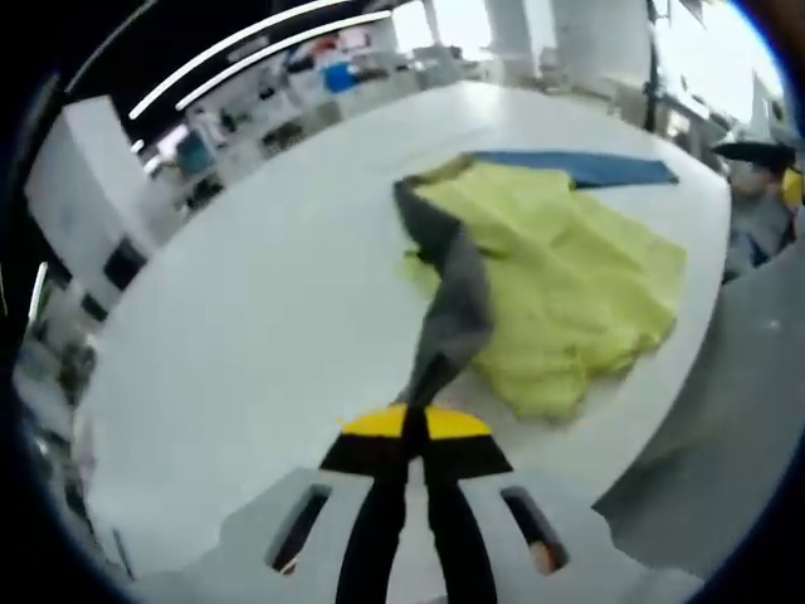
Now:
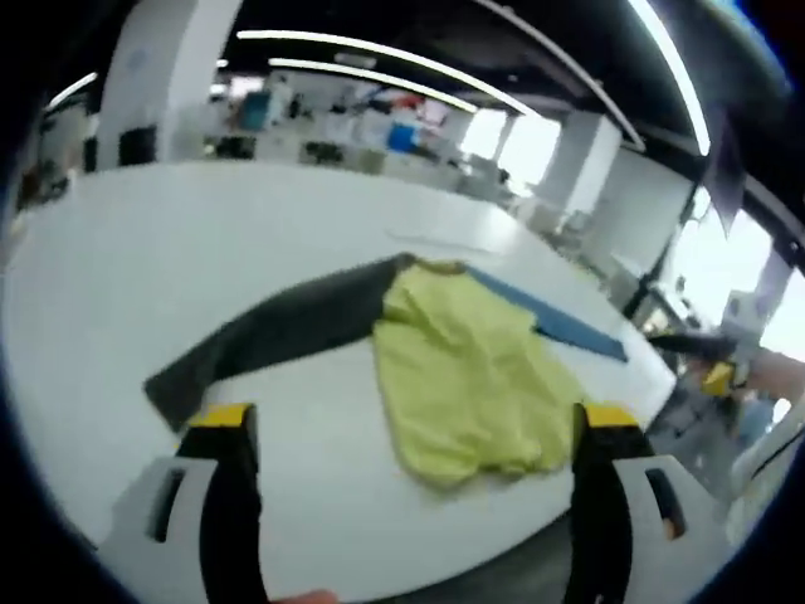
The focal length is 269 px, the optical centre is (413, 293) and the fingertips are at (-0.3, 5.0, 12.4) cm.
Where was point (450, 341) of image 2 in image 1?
[493, 248]
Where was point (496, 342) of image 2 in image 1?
[544, 223]
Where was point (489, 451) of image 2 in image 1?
[591, 353]
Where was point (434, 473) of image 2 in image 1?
[546, 404]
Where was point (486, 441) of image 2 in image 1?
[583, 343]
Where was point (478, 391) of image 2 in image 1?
[550, 290]
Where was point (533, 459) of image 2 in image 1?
[637, 341]
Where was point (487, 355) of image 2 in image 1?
[540, 243]
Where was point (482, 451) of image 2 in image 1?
[583, 356]
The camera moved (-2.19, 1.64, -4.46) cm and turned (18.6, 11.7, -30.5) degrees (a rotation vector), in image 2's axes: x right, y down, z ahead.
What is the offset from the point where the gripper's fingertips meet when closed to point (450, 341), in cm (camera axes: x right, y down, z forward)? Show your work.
Match in image 1: (493, 248)
Lens distortion: small
Without the rotation = (493, 248) rotated by (-18.6, -11.7, 30.5) degrees = (428, 364)
Parallax in y = 364 - 341 = 23 px
Pixels from centre = 364 - 293 = 71 px
Depth = (focal length × move down - pixels from centre × move ahead) / parallax = (269 × 1.64 - 71 × (-4.46)) / 23 = (441.16 - (-316.66)) / 23 = 757.82 / 23 = 32.9 cm
Right of the camera ≈ 4.7 cm
Down from the camera ≈ 6.0 cm
From the fingertips = (right, down, depth) - fingertips = (4.7, 6.0, 32.9) - (-0.3, 5.0, 12.4) = (5.0, 1.0, 20.5) cm
Between the fingers? no
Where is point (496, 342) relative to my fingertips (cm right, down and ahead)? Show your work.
Match in image 1: (544, 223)
Lens distortion: too large to triangulate
Depth by eye ≈ 35.4 cm
Right of the camera ≈ 11.5 cm
Down from the camera ≈ 6.8 cm
From the fingertips = (right, down, depth) - fingertips = (11.5, 6.8, 35.4) - (-0.3, 5.0, 12.4) = (11.8, 1.8, 23.0) cm
Between the fingers? no
